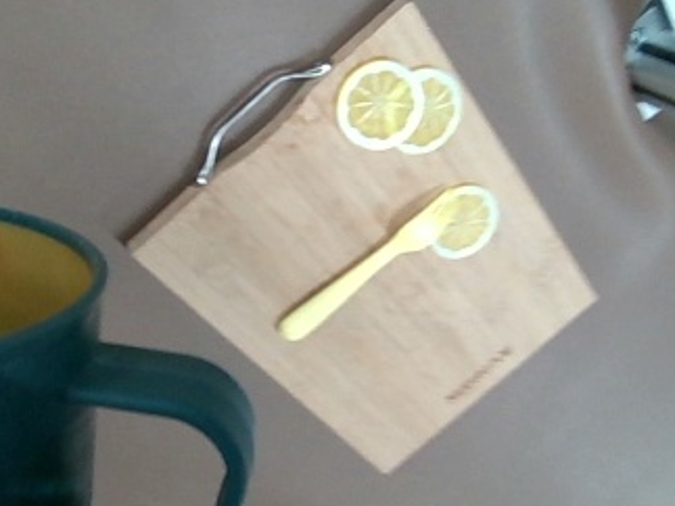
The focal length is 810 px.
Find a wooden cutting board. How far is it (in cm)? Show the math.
Pixel: (297, 203)
Endpoints: (260, 362), (500, 145)
Span in pixels = sqrt((500 - 260)^2 + (362 - 145)^2) = 324 px
True span: about 23.5 cm
Distance = focal length * true span / span in pixels = 810 * 23.5 / 324 = 58.8 cm
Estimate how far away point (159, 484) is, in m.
0.66
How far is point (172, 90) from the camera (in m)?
0.50
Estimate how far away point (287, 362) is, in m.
0.61
